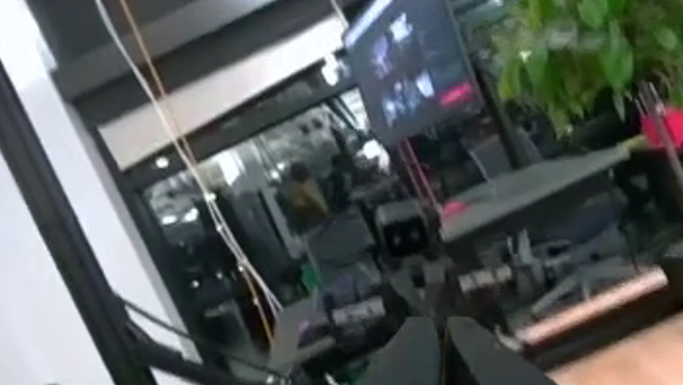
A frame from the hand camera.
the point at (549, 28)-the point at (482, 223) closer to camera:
The point at (549, 28).
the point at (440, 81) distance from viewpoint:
1.27m.
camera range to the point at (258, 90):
3.71m.
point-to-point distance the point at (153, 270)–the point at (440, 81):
2.96m.
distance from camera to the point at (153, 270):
3.82m.
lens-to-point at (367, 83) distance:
1.59m.
